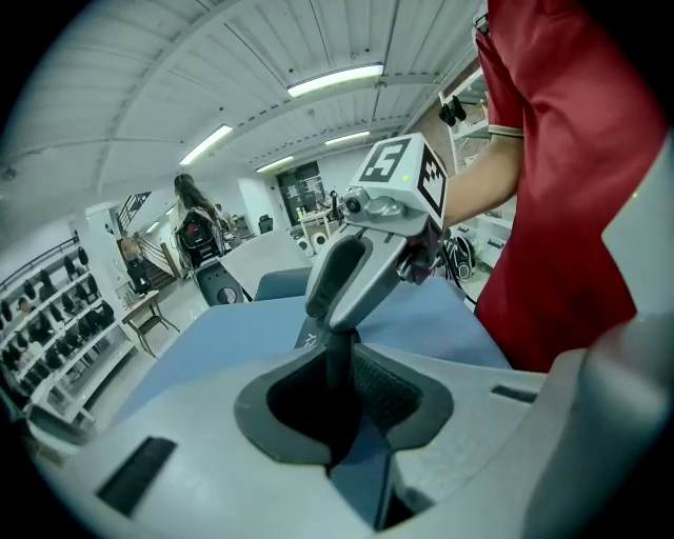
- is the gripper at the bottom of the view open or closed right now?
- It looks closed or nearly closed, with its jaws around a dark, slim object.
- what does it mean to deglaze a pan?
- Adding liquid to loosen the browned bits
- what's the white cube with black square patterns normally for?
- Its printed markers let cameras track the position and orientation of the device it's attached to.
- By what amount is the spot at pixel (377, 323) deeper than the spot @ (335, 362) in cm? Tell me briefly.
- That's about 13.5cm.
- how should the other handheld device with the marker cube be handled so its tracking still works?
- Hold it by the body and keep hands off the printed marker faces so they stay visible.
